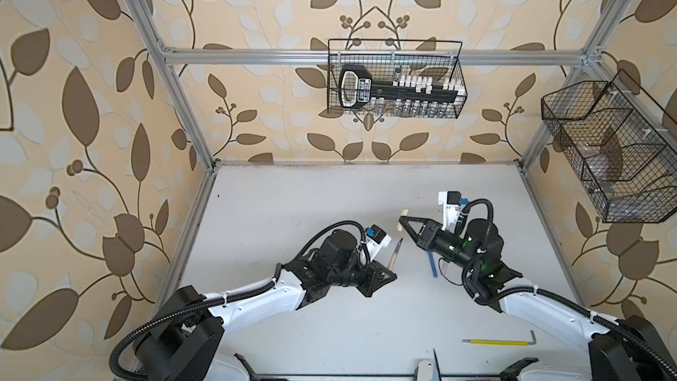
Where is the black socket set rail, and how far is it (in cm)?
(409, 94), 83.5 cm
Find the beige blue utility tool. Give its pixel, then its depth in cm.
(424, 380), 74.9 cm
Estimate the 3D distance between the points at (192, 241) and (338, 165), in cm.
55.9
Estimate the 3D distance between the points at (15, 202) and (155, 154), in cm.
39.5
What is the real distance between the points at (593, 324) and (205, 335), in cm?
53.1
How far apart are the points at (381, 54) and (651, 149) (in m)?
0.663
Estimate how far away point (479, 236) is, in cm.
62.8
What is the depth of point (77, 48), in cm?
67.8
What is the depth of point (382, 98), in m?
0.869
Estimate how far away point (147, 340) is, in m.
0.457
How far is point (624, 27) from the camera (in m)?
0.839
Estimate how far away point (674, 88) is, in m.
0.697
